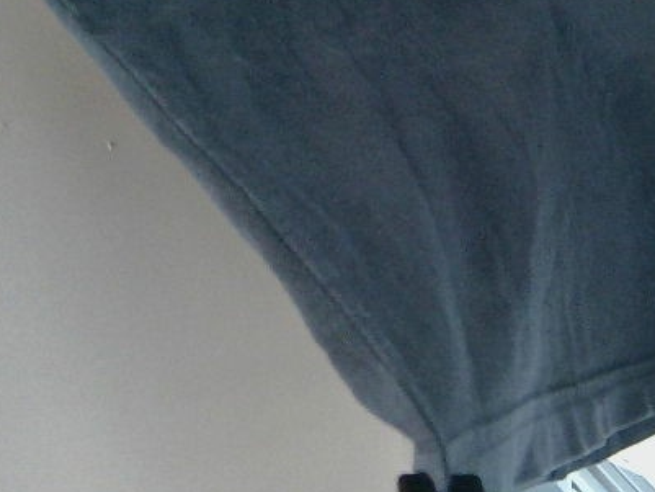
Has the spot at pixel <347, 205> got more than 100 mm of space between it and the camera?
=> Yes.
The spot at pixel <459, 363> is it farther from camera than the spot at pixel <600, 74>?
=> No.
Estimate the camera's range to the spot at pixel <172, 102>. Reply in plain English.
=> I'd estimate 302 mm.
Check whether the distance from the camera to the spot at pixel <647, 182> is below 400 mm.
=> Yes.
